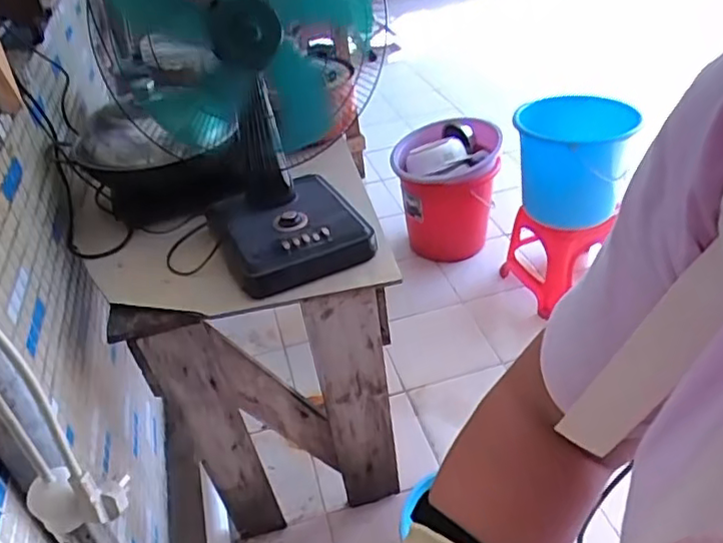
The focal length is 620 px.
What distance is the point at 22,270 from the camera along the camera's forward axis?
953 mm

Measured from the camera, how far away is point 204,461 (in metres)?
1.246

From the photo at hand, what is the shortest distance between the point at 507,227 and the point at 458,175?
38.8 centimetres

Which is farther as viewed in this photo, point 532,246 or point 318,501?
point 532,246

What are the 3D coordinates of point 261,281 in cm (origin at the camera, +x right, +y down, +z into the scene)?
(-16.4, 1.6, 101.8)

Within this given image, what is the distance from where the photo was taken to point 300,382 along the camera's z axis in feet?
6.406

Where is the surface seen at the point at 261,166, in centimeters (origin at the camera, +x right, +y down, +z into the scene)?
(-16.2, -17.0, 100.8)

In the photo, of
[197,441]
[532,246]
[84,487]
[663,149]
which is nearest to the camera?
[663,149]

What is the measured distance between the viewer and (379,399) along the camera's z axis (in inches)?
50.38

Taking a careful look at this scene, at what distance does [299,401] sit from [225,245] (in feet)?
1.193

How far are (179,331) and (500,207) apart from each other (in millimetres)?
1685

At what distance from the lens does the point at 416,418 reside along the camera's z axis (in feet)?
5.561

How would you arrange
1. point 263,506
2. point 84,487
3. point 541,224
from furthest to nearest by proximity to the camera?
1. point 541,224
2. point 263,506
3. point 84,487

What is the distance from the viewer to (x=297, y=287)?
41.39 inches

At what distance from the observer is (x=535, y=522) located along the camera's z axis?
36.5 centimetres

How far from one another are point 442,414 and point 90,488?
4.270 ft

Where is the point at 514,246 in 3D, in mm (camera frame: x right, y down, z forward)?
(559, -90, 2266)

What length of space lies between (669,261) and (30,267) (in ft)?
3.255

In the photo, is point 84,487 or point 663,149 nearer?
point 663,149

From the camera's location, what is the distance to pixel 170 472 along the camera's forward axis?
1654 millimetres

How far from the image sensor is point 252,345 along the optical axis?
2129mm

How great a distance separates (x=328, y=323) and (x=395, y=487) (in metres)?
0.603

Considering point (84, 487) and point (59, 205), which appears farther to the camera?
point (59, 205)
